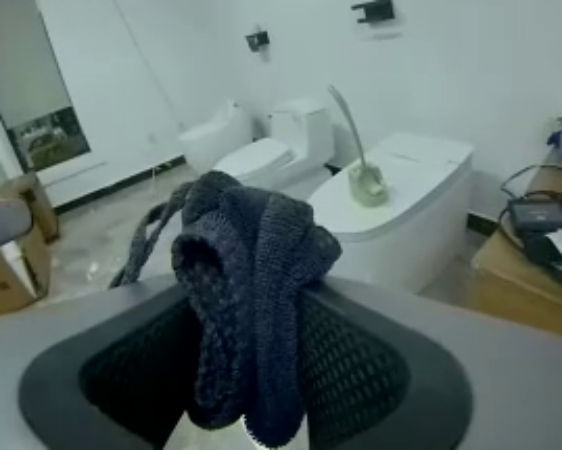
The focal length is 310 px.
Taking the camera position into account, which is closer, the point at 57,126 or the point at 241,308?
the point at 241,308

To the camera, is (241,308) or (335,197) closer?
(241,308)

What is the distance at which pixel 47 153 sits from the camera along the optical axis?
256.4 centimetres

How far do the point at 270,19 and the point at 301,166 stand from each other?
3.603 ft

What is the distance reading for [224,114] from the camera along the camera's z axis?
99.23 inches

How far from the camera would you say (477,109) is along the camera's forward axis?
1138mm

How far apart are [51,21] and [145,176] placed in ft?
5.985

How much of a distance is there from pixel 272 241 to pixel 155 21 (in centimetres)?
329.8

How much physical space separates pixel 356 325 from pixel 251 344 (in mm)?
34

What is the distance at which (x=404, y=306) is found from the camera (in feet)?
0.290

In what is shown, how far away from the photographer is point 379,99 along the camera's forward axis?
1.544m

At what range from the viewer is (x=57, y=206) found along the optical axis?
9.018ft

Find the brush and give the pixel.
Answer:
(358, 153)

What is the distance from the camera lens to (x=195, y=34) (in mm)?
2706

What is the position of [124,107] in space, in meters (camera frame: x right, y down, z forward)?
(-1.547, -1.078, 2.700)

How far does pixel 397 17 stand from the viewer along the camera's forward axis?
115.4 centimetres

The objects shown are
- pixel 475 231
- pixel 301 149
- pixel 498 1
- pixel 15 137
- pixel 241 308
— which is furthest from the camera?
pixel 15 137

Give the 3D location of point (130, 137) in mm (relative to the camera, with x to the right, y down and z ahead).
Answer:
(-1510, -814, 2850)

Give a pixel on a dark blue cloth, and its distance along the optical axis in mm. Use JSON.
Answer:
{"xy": [251, 279], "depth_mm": 98}
